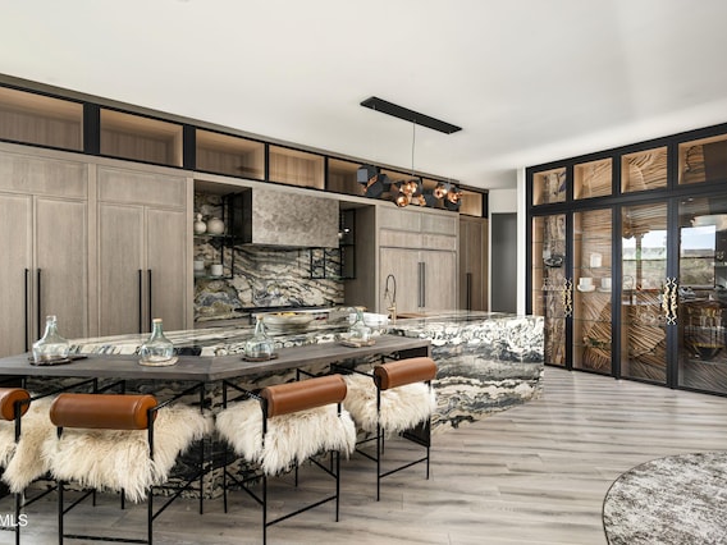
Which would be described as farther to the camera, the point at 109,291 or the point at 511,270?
the point at 511,270

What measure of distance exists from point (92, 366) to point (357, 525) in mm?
1597

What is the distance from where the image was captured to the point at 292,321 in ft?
9.78

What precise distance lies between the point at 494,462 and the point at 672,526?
6.38ft

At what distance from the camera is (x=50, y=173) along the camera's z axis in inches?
139

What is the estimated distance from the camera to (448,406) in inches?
143

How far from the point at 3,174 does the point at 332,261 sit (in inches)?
154

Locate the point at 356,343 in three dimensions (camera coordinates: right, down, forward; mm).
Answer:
(-47, 451, 2700)

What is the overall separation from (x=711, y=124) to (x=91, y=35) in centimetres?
586

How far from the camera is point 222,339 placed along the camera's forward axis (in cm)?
267

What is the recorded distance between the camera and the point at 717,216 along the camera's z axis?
479cm

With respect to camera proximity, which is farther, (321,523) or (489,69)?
(489,69)

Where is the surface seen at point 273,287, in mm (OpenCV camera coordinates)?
(-1224, 198, 5702)

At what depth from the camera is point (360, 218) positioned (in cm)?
633

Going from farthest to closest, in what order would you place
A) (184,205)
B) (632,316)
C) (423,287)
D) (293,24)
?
1. (423,287)
2. (632,316)
3. (184,205)
4. (293,24)

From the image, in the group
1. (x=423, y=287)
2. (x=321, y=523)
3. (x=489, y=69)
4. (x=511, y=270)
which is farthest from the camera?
(x=511, y=270)

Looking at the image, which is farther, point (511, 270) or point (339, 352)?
point (511, 270)

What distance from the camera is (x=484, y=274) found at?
26.5ft

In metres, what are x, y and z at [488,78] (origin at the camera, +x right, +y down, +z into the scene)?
(1.00, -1.56, 3.47)

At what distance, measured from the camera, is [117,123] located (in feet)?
13.1

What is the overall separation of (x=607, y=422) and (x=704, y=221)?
271 cm

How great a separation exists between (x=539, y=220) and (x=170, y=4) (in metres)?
5.41

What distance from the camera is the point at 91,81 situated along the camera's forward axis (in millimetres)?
3422
